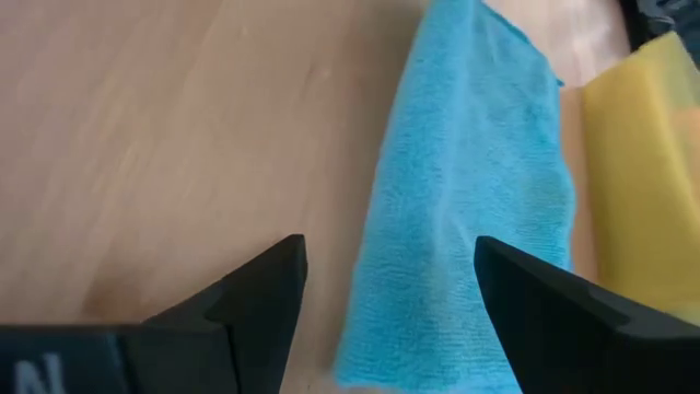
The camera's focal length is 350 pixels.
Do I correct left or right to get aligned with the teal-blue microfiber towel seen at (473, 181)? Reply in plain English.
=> Compared with the jaws, the teal-blue microfiber towel seen at (473, 181) is off to the right.
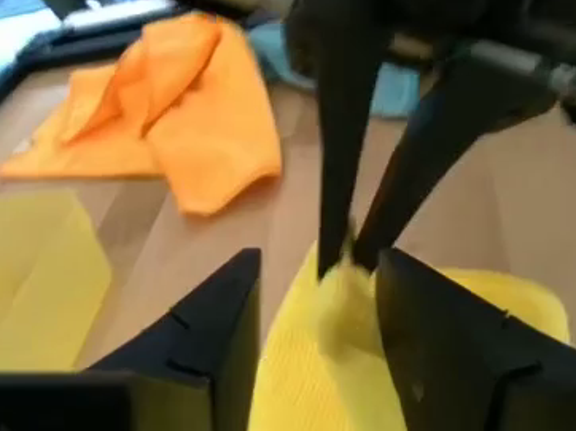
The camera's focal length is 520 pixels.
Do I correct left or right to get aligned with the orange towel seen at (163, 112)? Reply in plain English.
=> Compared with the jaws, the orange towel seen at (163, 112) is off to the left.
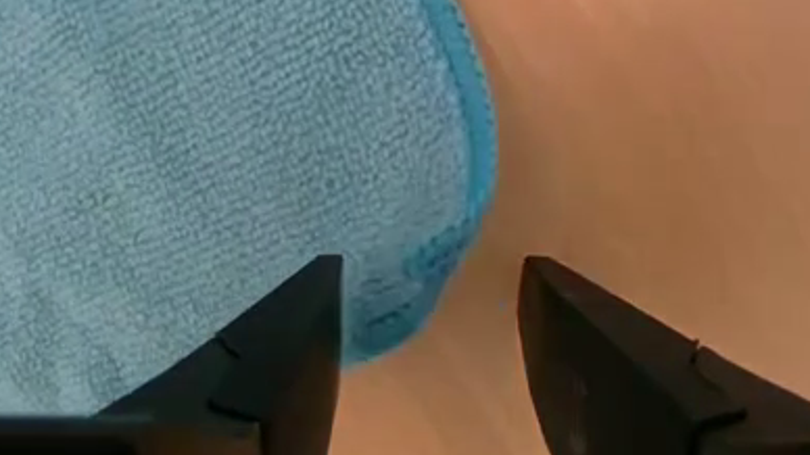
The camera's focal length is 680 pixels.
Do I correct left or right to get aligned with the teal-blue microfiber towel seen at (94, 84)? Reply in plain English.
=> Compared with the jaws, the teal-blue microfiber towel seen at (94, 84) is off to the left.
